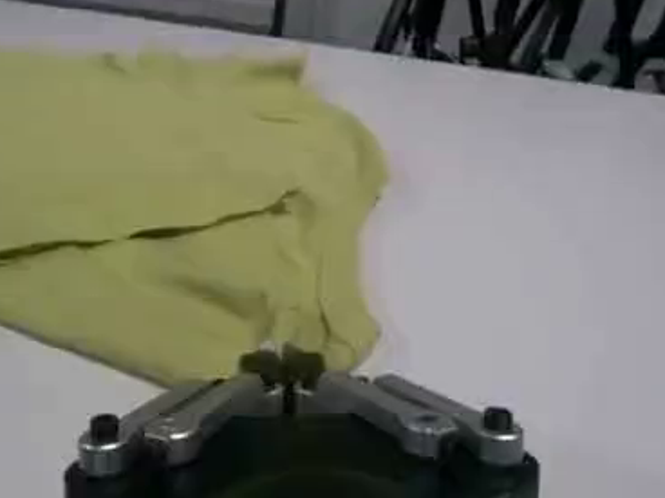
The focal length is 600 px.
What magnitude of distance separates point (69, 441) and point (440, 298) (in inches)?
6.66

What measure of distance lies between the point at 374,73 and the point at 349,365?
388 millimetres

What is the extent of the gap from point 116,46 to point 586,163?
0.411 metres

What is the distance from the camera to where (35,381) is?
0.204 m

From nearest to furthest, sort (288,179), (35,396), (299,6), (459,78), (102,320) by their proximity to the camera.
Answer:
(35,396)
(102,320)
(288,179)
(459,78)
(299,6)

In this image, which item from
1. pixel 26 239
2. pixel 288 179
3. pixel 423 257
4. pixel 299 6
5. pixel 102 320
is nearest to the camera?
pixel 102 320

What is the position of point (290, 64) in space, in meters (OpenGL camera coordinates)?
(-0.036, 0.155, -0.498)

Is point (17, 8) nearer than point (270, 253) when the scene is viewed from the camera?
No

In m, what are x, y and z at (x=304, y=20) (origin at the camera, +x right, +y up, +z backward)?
(-0.066, 0.521, -1.354)

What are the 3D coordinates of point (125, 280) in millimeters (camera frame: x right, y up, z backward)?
(-92, -14, -257)

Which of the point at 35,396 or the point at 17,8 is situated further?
the point at 17,8

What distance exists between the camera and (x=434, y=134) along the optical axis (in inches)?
17.86

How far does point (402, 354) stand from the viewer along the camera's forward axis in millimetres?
247

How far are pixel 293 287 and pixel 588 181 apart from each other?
25.1cm

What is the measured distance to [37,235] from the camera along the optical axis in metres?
0.267

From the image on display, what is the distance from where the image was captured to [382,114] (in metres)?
0.475

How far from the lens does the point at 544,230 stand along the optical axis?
35.5cm

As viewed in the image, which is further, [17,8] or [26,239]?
[17,8]

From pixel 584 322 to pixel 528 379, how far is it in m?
0.057

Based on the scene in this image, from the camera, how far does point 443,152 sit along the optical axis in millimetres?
429

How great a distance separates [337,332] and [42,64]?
365mm

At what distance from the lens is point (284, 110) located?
443 mm

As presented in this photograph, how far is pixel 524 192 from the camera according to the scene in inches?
15.51
